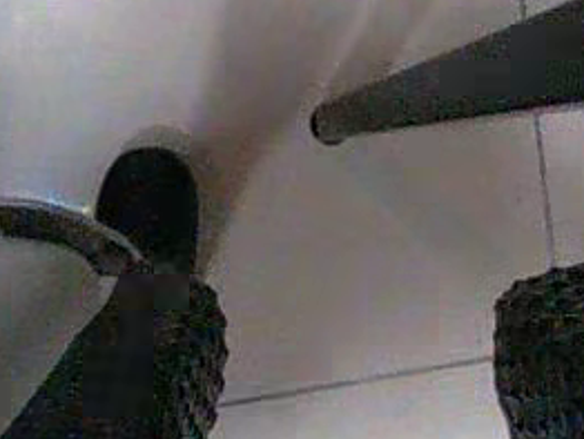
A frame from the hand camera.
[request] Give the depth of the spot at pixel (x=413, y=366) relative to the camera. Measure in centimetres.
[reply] About 61.6 centimetres.
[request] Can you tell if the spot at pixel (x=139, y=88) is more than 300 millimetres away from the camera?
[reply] Yes.
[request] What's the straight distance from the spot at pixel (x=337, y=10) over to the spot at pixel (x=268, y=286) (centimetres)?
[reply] About 18.9 centimetres.
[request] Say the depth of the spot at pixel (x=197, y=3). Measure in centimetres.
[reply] About 59.3 centimetres.
